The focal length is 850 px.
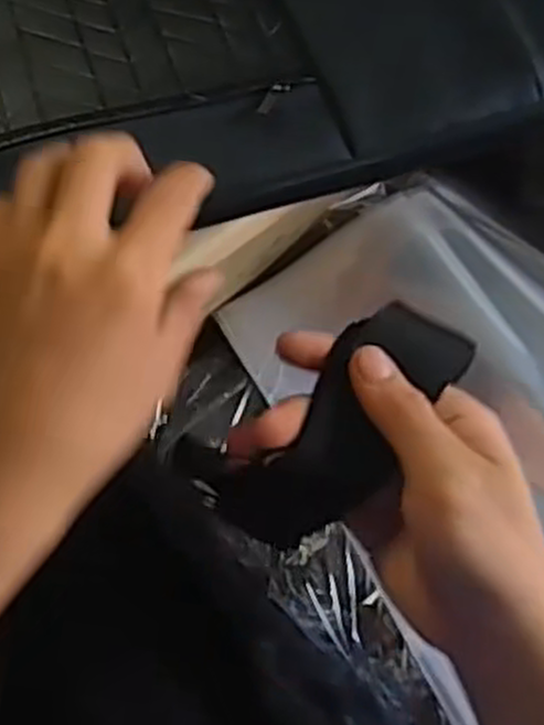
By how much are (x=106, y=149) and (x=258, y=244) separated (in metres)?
0.227

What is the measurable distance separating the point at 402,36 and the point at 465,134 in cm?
6.0

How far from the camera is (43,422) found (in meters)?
0.264

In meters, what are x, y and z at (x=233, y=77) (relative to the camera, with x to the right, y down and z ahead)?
(-0.019, -0.139, 0.402)

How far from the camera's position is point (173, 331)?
0.311m

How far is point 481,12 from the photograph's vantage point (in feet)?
1.383

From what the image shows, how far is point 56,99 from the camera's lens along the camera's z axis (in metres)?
0.381

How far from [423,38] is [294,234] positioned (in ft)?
0.501

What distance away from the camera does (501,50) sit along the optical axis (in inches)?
16.35

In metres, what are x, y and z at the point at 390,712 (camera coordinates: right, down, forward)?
(0.056, 0.176, 0.480)

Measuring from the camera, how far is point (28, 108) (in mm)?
378

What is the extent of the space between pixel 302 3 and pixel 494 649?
30.3 centimetres

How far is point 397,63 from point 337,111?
0.136 feet

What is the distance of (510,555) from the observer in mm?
320

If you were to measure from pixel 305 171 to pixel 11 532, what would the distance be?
8.29 inches

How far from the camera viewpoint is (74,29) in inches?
15.80

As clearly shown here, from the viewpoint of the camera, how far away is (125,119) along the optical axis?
37.5 cm

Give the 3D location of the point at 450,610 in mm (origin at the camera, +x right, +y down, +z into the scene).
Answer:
(61, 87, 336)
